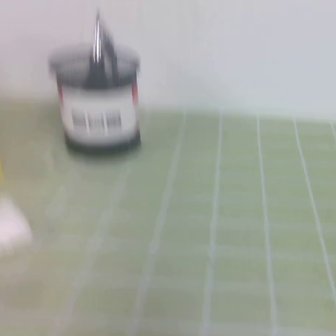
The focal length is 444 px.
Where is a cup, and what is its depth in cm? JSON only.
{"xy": [98, 97], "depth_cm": 44.3}
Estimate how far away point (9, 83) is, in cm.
60.2
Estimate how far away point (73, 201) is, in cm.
38.2
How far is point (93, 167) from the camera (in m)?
0.428
